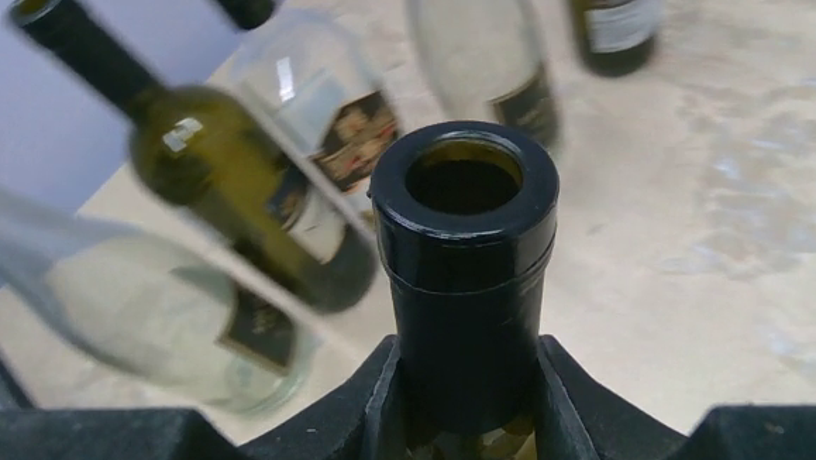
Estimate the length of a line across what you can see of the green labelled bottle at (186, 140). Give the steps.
Physical size ≈ 28.2 cm
Edge pixels: (8, 11), (372, 275)
Size in the image = sqrt((372 - 8)^2 + (275 - 11)^2) = 450 px
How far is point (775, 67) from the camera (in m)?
0.491
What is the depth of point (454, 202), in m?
0.108
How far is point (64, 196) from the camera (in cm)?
64.0
